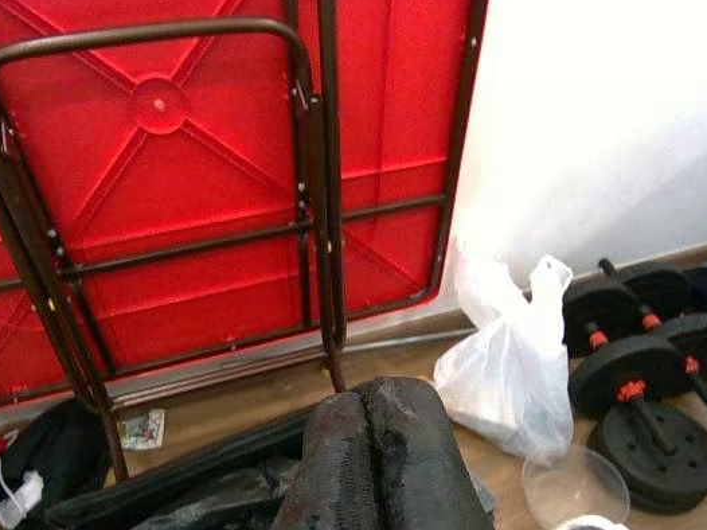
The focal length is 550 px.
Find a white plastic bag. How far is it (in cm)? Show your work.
Pixel: (512, 369)
Edges: (450, 348), (568, 361)
Span in the image = √((568 - 450)² + (361 - 348)²) = 119 px
Actual span ≈ 20.2 cm
Depth = focal length · actual span / span in the image = 550 · 20.2 / 119 = 93.4 cm
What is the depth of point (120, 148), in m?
0.671
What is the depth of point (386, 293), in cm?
99.8
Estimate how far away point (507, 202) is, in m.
1.052
